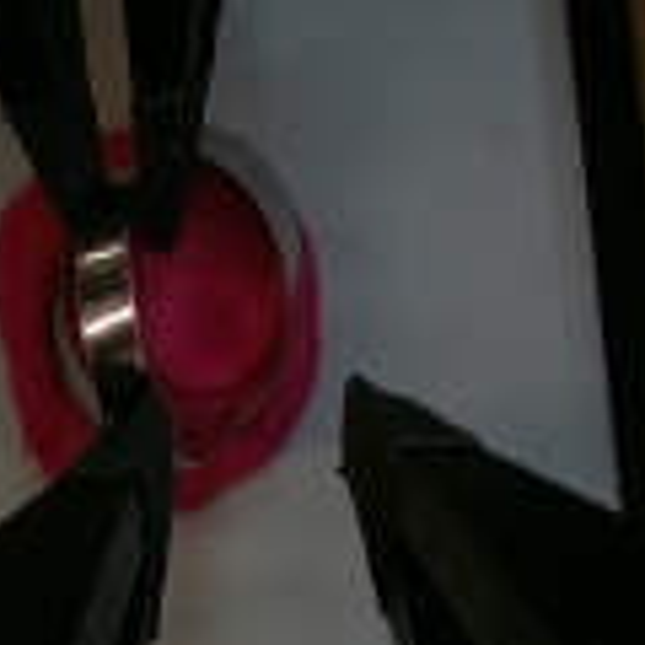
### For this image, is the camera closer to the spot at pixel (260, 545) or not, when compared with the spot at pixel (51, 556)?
no

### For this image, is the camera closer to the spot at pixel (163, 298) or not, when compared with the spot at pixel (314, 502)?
yes

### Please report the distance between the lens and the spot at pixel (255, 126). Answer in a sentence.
It's 24.6 cm away.

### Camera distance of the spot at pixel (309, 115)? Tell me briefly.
Roughly 24.8 cm from the viewpoint.

